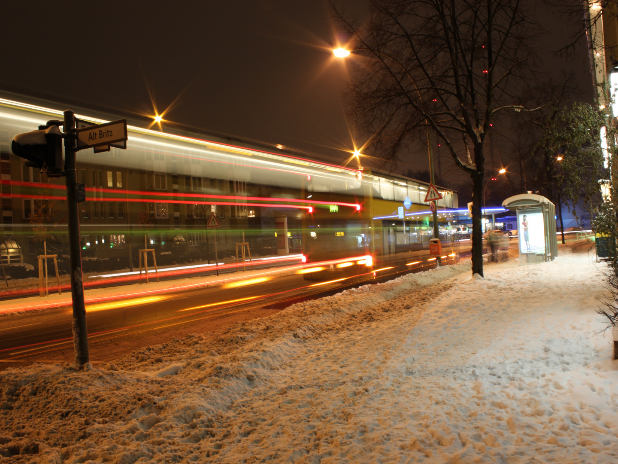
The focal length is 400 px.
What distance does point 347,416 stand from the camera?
3.78m

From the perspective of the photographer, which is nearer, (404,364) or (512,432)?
(512,432)

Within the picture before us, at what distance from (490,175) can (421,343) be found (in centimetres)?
3053

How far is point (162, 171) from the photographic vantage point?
13.7 metres

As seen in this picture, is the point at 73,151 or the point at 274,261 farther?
the point at 274,261

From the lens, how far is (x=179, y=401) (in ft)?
13.6

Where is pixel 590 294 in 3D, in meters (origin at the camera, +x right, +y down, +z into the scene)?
(5.52, 1.22, 7.62)

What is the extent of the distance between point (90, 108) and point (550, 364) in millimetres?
11576

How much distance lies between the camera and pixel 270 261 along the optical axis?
26.2m

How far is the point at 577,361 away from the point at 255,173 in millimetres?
12926

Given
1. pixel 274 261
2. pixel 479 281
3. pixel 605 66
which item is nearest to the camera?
pixel 605 66

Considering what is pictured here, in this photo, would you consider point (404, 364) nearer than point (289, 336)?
Yes

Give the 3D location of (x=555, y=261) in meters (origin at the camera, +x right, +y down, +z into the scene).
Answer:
(9.89, 1.16, 15.66)

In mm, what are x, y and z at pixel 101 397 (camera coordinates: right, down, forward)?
(-2193, 1748, 4314)

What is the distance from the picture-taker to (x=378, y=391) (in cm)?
434

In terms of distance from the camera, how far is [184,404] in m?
4.04

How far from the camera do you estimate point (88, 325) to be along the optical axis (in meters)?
10.1

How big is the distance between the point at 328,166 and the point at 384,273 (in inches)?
224

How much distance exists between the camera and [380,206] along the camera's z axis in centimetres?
2172

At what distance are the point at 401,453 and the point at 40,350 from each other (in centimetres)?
742

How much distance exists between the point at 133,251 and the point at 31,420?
2066 cm

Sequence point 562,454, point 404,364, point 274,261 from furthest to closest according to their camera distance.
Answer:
point 274,261 > point 404,364 > point 562,454

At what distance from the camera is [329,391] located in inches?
176
